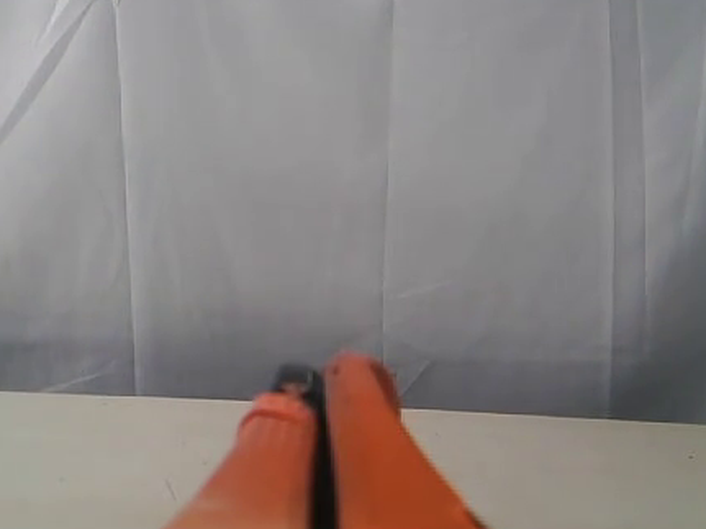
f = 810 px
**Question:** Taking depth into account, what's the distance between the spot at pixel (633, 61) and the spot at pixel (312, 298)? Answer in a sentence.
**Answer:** That's roughly 35.7 cm.

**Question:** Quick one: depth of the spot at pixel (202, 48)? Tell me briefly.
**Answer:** Depth: 69.1 cm.

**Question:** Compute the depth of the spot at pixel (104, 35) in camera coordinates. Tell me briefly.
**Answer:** 68.7 cm, roughly.

